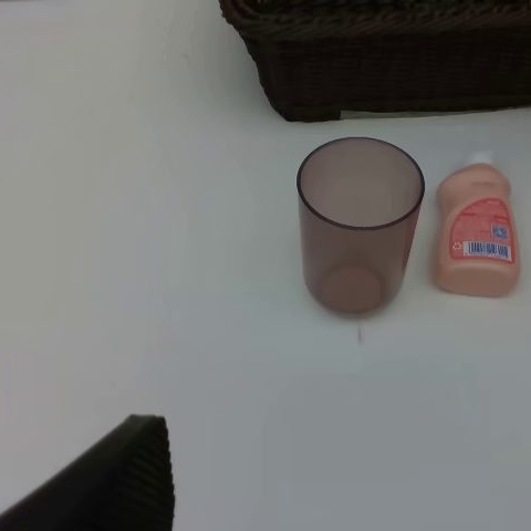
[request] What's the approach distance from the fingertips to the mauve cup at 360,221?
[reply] roughly 249 millimetres
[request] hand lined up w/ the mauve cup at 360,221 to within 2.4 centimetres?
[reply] no
